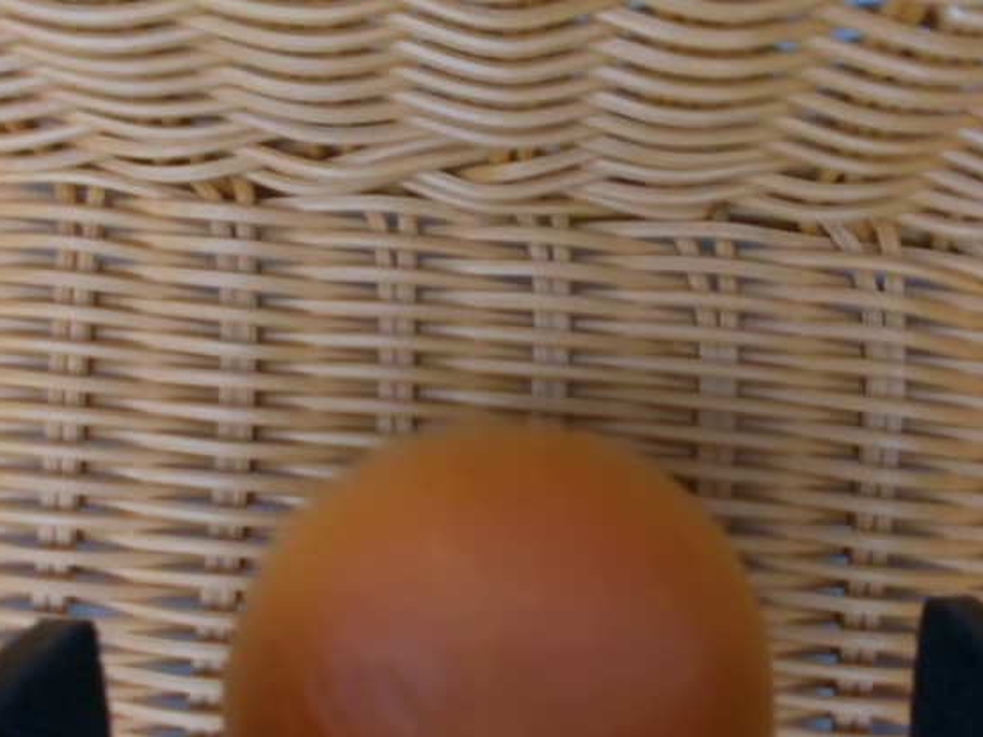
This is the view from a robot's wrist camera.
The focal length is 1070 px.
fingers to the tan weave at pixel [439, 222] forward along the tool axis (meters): 0.06
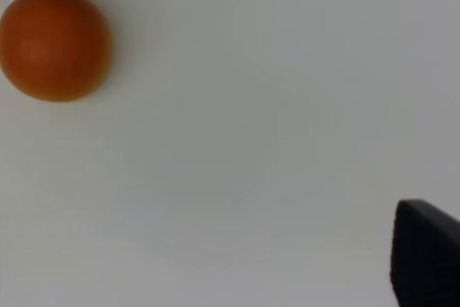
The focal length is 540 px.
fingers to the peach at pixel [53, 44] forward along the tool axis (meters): 0.18
